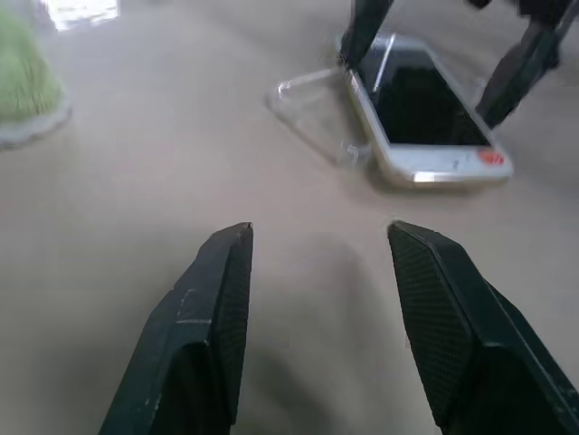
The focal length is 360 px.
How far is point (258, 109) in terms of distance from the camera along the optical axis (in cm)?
17.9

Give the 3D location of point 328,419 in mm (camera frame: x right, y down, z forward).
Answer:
(10, 53, 93)

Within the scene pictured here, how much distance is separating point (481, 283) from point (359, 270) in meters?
0.057

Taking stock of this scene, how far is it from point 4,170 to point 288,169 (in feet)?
0.371

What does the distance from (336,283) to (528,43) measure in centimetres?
15.8

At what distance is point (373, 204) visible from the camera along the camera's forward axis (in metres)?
0.147

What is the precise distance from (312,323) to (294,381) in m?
0.018

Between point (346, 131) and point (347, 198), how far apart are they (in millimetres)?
44

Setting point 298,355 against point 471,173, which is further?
point 471,173

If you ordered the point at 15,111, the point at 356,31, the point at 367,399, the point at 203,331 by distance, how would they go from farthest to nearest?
the point at 356,31
the point at 15,111
the point at 367,399
the point at 203,331

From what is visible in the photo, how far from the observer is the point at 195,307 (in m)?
0.064

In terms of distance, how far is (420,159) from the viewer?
0.144 m

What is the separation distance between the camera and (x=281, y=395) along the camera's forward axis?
0.095 m

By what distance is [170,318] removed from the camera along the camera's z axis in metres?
0.063

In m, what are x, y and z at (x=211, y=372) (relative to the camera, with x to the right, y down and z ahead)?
(-0.014, 0.026, 0.061)

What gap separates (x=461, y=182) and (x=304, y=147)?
0.227ft

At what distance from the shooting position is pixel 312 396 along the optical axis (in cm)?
9.6

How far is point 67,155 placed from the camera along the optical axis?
147 mm

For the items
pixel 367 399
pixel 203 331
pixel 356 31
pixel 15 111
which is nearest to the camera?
pixel 203 331

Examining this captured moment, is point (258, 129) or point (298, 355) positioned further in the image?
point (258, 129)

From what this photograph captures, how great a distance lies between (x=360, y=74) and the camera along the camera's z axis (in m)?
0.180

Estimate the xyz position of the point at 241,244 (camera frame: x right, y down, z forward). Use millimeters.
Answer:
(-13, 7, 93)

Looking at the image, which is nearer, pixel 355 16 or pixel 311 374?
pixel 311 374
